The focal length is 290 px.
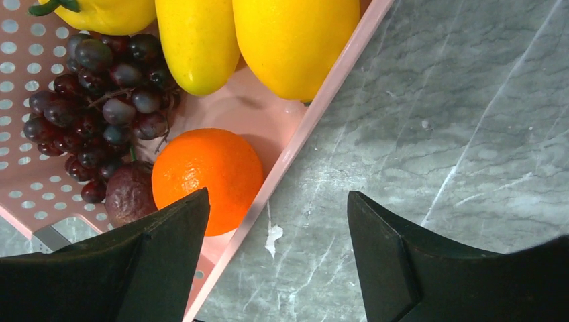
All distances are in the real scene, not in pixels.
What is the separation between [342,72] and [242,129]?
132 mm

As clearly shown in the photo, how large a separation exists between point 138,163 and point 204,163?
0.101 m

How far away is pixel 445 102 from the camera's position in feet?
0.584

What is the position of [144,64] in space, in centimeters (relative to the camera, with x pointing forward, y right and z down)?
(20.0, -10.1, -6.6)

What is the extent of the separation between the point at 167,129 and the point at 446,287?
8.55 inches

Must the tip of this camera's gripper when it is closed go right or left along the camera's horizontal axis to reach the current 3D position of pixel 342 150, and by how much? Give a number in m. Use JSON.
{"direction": "right", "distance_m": 0.044}

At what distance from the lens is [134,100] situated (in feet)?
0.665

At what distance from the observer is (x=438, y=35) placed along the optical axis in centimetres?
16.9

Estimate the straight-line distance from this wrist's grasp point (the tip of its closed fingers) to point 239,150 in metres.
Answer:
0.053

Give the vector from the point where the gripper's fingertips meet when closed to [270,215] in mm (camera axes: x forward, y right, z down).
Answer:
(99, -10, 29)

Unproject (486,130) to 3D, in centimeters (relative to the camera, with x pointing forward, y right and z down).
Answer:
(17.5, 11.9, -1.8)

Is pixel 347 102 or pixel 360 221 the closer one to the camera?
pixel 360 221

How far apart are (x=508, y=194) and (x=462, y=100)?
66 millimetres

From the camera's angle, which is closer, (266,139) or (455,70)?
(455,70)

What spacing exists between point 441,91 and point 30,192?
1.094ft

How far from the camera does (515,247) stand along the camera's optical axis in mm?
189

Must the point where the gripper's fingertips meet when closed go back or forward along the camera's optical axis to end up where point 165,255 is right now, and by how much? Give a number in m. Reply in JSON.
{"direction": "back", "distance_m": 0.052}

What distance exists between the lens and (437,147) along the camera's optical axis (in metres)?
0.187

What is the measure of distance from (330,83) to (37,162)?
28.4cm

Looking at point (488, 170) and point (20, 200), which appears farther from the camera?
point (20, 200)

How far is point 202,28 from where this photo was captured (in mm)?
160

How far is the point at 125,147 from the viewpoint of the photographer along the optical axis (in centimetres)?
26.2

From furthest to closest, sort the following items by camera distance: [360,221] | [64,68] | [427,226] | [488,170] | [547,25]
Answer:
1. [64,68]
2. [427,226]
3. [488,170]
4. [547,25]
5. [360,221]

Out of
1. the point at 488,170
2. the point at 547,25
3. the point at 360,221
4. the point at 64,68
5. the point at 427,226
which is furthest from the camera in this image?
the point at 64,68

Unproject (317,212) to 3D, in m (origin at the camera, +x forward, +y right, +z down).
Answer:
(0.232, 0.022, 0.042)

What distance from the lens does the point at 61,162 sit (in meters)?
0.276

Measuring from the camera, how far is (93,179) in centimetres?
26.3
